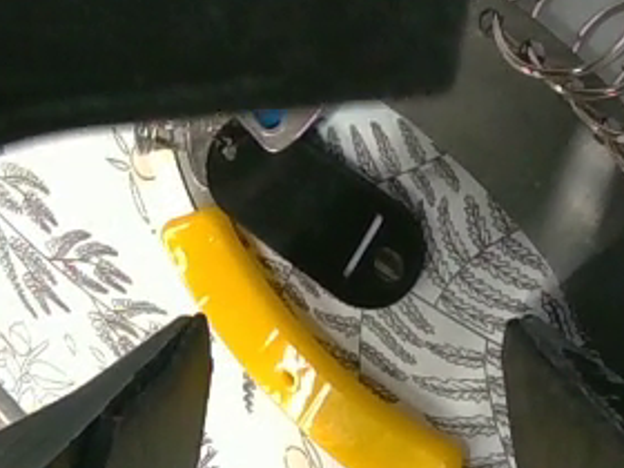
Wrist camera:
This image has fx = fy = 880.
viewer distance to pixel <188, 239> ... 18.4 centimetres.
range to pixel <359, 315> ... 17.0 centimetres.
distance from pixel <524, 148> to pixel <558, 420> ... 5.1 centimetres.
camera distance pixel <609, 174> minus pixel <558, 420> ... 2.7 centimetres.
dist pixel <609, 174> to pixel <313, 255> ... 5.8 centimetres.
camera depth of pixel <524, 148> ... 14.2 centimetres.
